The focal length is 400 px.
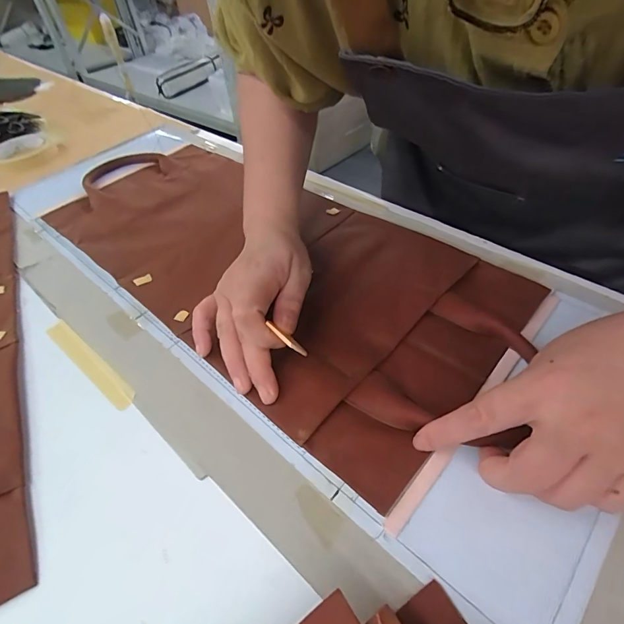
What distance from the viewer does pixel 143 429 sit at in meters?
0.28

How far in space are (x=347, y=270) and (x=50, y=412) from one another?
26.5 cm

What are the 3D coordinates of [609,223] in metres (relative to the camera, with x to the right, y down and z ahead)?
(0.289, -0.086, 0.387)

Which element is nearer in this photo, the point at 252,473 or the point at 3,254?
the point at 252,473

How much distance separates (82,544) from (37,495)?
50 mm

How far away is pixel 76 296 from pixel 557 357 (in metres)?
0.41

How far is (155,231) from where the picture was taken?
1.469 ft

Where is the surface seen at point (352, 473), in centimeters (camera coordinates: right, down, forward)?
(2.5, 10.0, 24.7)

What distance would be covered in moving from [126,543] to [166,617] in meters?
0.05

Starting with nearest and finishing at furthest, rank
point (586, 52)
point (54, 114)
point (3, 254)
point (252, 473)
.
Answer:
point (586, 52), point (252, 473), point (3, 254), point (54, 114)

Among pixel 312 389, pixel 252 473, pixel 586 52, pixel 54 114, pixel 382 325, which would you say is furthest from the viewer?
pixel 54 114

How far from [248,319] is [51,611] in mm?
190

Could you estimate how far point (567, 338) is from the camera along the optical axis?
23.0cm

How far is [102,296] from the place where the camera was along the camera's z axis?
385mm

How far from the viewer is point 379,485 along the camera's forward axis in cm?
24.0

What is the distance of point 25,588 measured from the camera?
22.1cm

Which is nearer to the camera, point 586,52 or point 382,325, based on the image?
point 586,52

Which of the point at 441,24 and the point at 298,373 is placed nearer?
the point at 441,24

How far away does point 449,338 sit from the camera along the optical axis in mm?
308

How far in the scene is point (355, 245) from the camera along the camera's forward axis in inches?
15.48

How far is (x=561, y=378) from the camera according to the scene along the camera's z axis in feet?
0.70

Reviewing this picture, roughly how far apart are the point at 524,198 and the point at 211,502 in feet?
1.19

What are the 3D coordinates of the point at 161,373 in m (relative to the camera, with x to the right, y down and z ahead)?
(-0.120, 0.049, 0.318)
